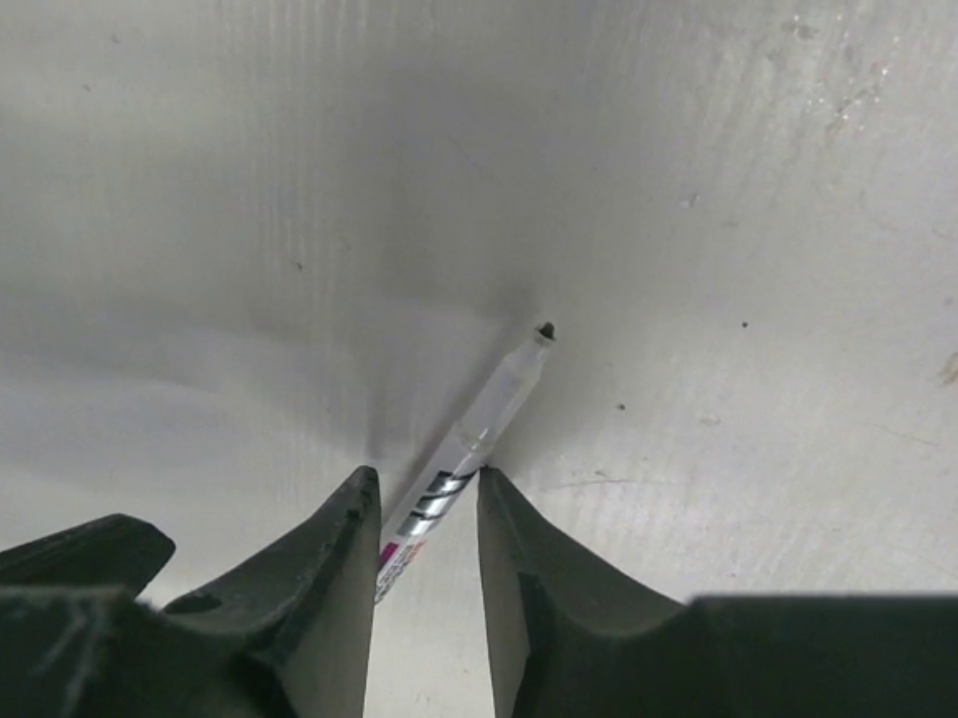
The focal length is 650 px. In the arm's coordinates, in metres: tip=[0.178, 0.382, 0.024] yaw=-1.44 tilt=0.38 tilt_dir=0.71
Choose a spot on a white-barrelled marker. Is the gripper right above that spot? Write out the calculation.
White-barrelled marker: pixel (468, 444)
Going straight down, the gripper lands at: (431, 478)
Offset right in the image: about 0.008 m
Offset up in the image: about 0.010 m
Image right, in the arm's axes = (cos(yaw), sin(yaw)) = (cos(-1.44), sin(-1.44)) = (0.130, -0.991)
Image up, in the arm's axes = (-sin(yaw), cos(yaw)) = (0.991, 0.130)
Move = offset right * image right + offset up * image up = 0.008 * (0.130, -0.991) + 0.010 * (0.991, 0.130) = (0.011, -0.007) m
Goal = tip + move = (0.178, 0.382) + (0.011, -0.007) = (0.189, 0.375) m
Distance to move = sqrt(0.011^2 + (-0.007)^2) = 0.013 m
Lined up (within 0.02 m)? 0.013 < 0.02, so yes
